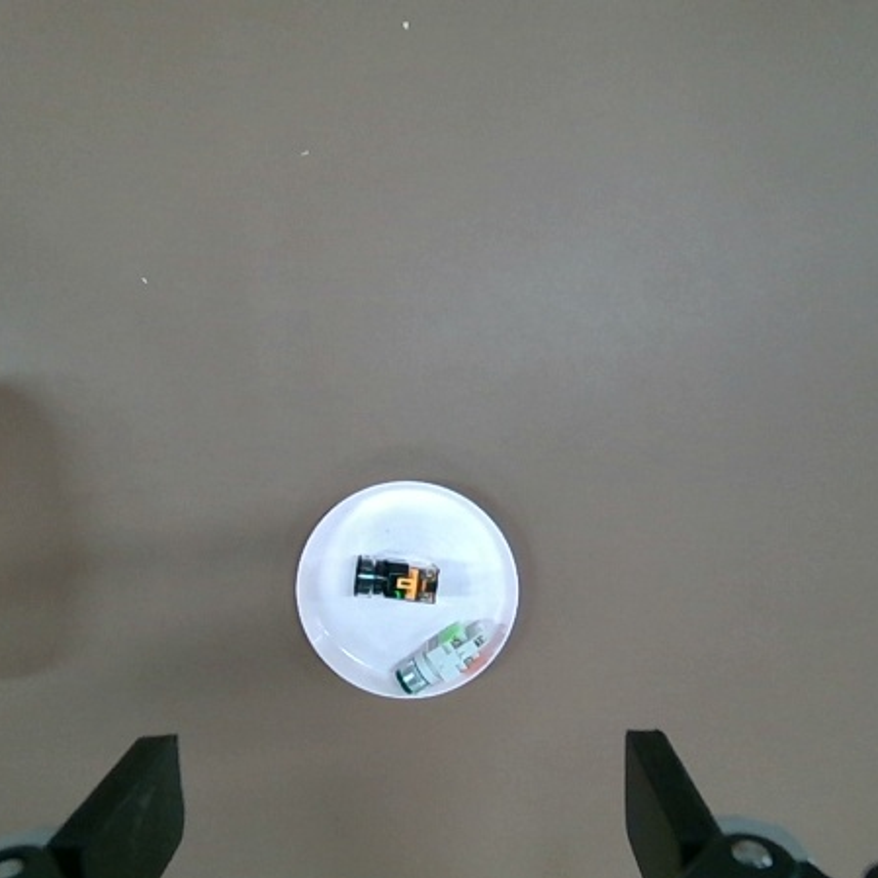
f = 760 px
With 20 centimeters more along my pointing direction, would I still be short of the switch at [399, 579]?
yes
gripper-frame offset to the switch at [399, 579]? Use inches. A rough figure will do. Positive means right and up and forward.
[-1, -3, 17]
